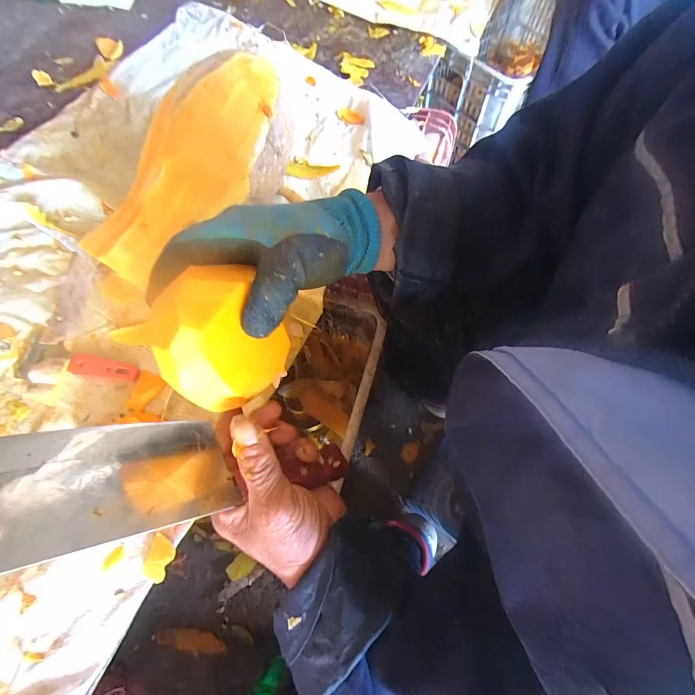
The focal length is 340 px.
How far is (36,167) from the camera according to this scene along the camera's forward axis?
0.476 m

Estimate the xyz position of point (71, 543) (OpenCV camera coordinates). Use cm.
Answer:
(-14.5, 10.3, 17.9)

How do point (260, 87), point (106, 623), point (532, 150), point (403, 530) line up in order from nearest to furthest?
point (532, 150) < point (106, 623) < point (260, 87) < point (403, 530)

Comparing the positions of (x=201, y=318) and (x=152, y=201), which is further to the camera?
(x=152, y=201)

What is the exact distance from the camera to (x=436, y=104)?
0.817 metres

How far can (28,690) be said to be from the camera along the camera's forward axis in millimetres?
314

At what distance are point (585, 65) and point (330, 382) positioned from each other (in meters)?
0.721

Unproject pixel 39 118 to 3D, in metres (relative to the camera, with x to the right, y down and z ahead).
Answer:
(-0.468, -0.347, 0.518)

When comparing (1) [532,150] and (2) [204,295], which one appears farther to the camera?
(1) [532,150]

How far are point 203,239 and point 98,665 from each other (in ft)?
1.357

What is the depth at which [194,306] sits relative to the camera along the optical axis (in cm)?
21.4

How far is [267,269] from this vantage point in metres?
0.221

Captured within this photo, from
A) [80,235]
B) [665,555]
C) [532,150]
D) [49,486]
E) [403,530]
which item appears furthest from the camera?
[403,530]

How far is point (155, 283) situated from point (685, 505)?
11.10 inches

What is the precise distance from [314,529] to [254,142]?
0.406 metres

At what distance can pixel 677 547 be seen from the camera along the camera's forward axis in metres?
0.086

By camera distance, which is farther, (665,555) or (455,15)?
(455,15)

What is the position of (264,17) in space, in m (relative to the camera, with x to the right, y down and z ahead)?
(-0.150, -0.593, 0.614)

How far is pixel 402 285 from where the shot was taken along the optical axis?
0.293 m

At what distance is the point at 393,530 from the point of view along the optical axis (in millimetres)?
602

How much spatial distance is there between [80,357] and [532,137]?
1.707 ft

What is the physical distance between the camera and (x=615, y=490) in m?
0.103

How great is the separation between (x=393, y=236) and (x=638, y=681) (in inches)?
10.75
